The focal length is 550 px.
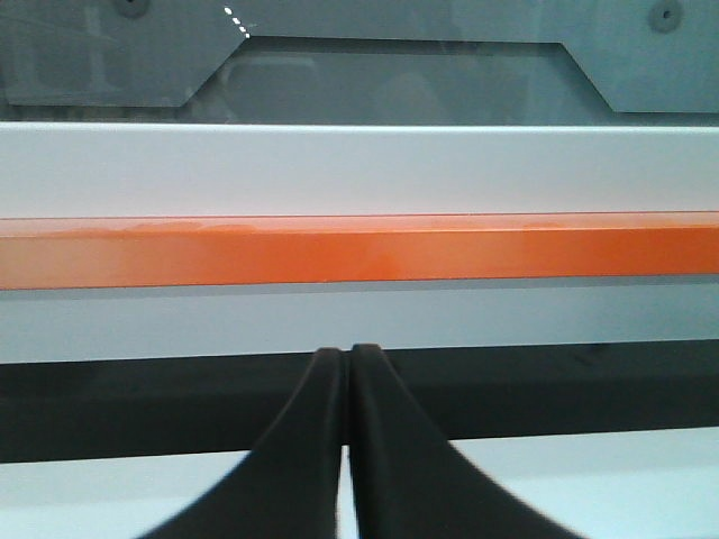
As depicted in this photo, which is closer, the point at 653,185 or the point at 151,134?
the point at 151,134

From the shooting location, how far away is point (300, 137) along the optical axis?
22.0 centimetres

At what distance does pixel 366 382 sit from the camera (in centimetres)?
9.8

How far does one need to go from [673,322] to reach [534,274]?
91 mm

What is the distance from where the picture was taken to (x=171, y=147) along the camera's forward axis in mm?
216

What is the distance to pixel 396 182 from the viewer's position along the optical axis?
23.1cm

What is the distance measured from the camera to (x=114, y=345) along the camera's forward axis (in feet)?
0.780

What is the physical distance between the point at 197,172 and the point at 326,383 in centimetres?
14.5

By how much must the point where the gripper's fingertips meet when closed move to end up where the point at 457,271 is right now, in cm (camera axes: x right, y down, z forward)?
(4.3, -1.9, 10.0)

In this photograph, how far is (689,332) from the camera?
26.8 centimetres

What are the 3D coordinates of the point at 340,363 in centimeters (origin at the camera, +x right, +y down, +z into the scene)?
(-0.1, 2.3, 10.6)

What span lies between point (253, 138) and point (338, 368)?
0.137m

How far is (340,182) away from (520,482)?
0.506 ft

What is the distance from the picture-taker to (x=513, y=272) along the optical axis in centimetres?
22.3

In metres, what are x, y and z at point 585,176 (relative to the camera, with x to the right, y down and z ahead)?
(0.102, -0.029, 0.239)

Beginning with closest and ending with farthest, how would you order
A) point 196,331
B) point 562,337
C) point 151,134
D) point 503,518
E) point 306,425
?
1. point 503,518
2. point 306,425
3. point 151,134
4. point 196,331
5. point 562,337

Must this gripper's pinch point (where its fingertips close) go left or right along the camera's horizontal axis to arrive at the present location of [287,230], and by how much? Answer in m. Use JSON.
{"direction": "left", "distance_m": 0.023}

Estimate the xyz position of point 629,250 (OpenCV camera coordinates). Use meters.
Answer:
(0.114, 0.003, 0.227)

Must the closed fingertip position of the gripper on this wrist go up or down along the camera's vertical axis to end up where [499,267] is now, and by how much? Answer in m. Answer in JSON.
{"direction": "up", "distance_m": 0.021}

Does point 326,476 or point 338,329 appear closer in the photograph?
point 326,476

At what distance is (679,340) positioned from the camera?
0.893ft

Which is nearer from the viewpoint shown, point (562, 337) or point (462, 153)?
point (462, 153)

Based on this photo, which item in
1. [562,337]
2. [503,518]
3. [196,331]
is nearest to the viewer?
[503,518]

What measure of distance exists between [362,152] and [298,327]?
0.265 ft

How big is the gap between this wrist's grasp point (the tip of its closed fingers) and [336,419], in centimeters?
3.4

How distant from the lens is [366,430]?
8.4 cm

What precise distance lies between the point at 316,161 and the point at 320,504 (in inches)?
6.79
